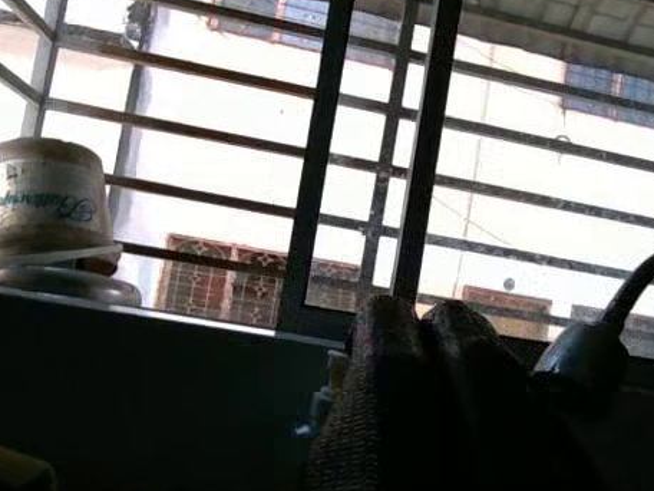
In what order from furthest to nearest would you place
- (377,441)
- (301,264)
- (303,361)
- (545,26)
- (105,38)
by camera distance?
(105,38) → (545,26) → (301,264) → (303,361) → (377,441)

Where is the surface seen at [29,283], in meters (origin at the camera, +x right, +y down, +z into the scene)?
(-0.357, 0.046, 0.719)

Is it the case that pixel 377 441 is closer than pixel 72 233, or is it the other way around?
pixel 377 441

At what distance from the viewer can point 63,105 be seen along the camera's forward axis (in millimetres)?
944

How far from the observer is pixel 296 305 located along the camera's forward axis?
661mm

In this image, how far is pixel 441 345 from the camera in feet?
0.269

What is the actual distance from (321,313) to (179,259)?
35.2 centimetres

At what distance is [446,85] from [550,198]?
205mm

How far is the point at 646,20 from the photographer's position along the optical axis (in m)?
0.822

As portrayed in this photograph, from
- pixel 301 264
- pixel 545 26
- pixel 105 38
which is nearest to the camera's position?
pixel 301 264

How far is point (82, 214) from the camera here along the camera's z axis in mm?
795

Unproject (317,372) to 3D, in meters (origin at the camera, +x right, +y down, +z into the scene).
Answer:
(-0.008, 0.121, 0.548)

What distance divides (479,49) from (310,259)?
14.49 inches

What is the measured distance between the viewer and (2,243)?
0.732 meters

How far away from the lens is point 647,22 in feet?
2.696

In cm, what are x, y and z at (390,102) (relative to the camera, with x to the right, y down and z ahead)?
(8.0, -17.7, 72.2)

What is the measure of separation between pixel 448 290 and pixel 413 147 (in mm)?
179

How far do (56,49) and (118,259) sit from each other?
14.53 inches

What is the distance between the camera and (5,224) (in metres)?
0.737

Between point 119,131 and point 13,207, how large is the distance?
0.255 metres

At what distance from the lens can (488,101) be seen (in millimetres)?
758

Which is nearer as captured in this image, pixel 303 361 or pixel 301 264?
pixel 303 361

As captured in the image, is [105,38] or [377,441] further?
[105,38]
